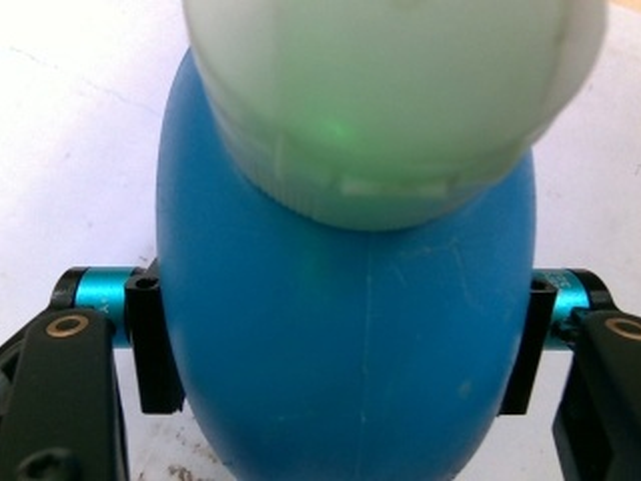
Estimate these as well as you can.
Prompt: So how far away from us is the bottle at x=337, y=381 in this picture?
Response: 2.6 inches

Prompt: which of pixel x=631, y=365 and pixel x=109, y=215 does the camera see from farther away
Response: pixel x=109, y=215

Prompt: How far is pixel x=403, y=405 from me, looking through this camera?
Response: 2.7 inches

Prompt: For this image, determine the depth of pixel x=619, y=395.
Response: 2.4 inches

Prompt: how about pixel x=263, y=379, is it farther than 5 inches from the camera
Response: nope

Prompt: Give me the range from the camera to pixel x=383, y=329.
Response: 2.6 inches

